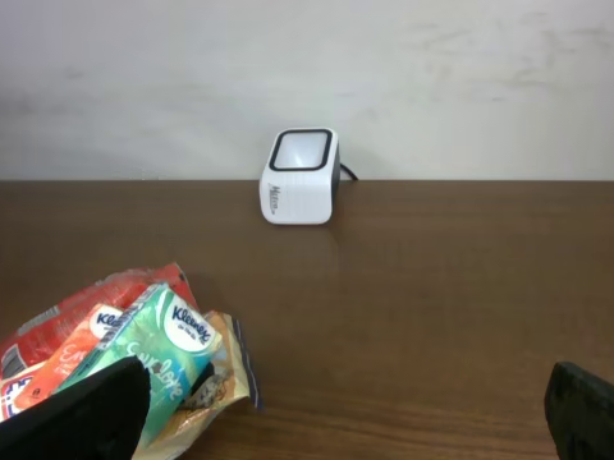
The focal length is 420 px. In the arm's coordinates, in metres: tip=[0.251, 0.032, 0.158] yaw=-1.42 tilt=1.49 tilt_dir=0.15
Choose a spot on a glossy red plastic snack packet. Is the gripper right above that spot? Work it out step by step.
Glossy red plastic snack packet: at (32, 344)
Spot straight below the gripper: below the picture
Error right in the picture ≈ -0.242 m
Error up in the picture ≈ 0.156 m
Picture right, in the arm's axes = (cos(yaw), sin(yaw)) = (cos(-1.42), sin(-1.42)) = (0.150, -0.989)
Picture up, in the arm's axes = (-sin(yaw), cos(yaw)) = (0.989, 0.150)
Move = error right × picture right + error up × picture up = -0.242 × (0.150, -0.989) + 0.156 × (0.989, 0.150) = (0.118, 0.263) m
Target = tip + move = (0.251, 0.032) + (0.118, 0.263) = (0.369, 0.295) m
Length of the move = √(0.118² + 0.263²) = 0.288 m
Lined up (within 0.02 m)? 0.288 ≥ 0.02, so no
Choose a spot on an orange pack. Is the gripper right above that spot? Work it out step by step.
Orange pack: at (86, 336)
Spot straight below the gripper: below the picture
Error right in the picture ≈ -0.168 m
Error up in the picture ≈ 0.123 m
Picture right, in the arm's axes = (cos(yaw), sin(yaw)) = (cos(-1.42), sin(-1.42)) = (0.150, -0.989)
Picture up, in the arm's axes = (-sin(yaw), cos(yaw)) = (0.989, 0.150)
Move = error right × picture right + error up × picture up = -0.168 × (0.150, -0.989) + 0.123 × (0.989, 0.150) = (0.096, 0.185) m
Target = tip + move = (0.251, 0.032) + (0.096, 0.185) = (0.347, 0.217) m
Length of the move = √(0.096² + 0.185²) = 0.208 m
Lined up (within 0.02 m)? 0.208 ≥ 0.02, so no
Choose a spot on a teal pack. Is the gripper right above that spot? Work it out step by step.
Teal pack: at (160, 332)
Spot straight below the gripper: below the picture
Error right in the picture ≈ -0.112 m
Error up in the picture ≈ 0.109 m
Picture right, in the arm's axes = (cos(yaw), sin(yaw)) = (cos(-1.42), sin(-1.42)) = (0.150, -0.989)
Picture up, in the arm's axes = (-sin(yaw), cos(yaw)) = (0.989, 0.150)
Move = error right × picture right + error up × picture up = -0.112 × (0.150, -0.989) + 0.109 × (0.989, 0.150) = (0.091, 0.127) m
Target = tip + move = (0.251, 0.032) + (0.091, 0.127) = (0.342, 0.159) m
Length of the move = √(0.091² + 0.127²) = 0.156 m
Lined up (within 0.02 m)? 0.156 ≥ 0.02, so no
